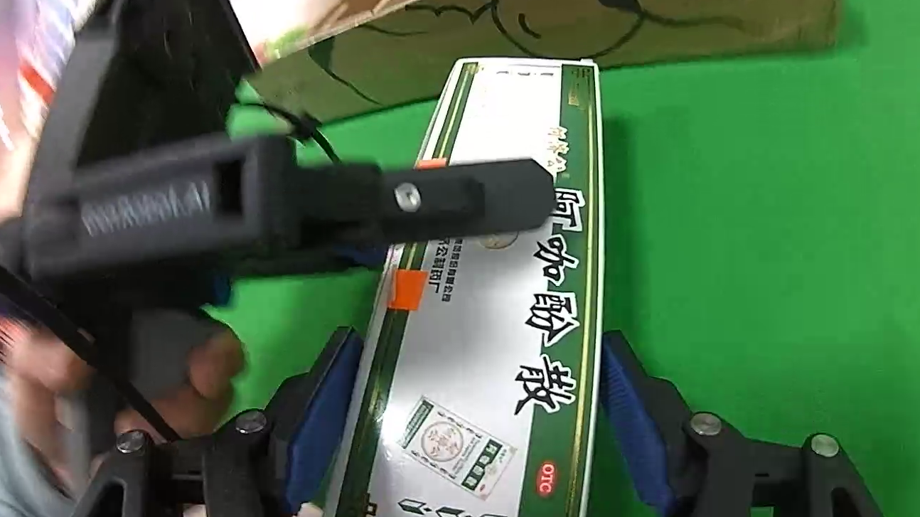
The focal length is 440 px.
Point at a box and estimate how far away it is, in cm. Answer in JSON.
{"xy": [463, 457], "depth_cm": 9.0}
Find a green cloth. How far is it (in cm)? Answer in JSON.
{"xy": [827, 230], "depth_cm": 11.7}
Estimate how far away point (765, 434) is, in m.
0.095
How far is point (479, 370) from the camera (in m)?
0.103
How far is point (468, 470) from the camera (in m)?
0.088
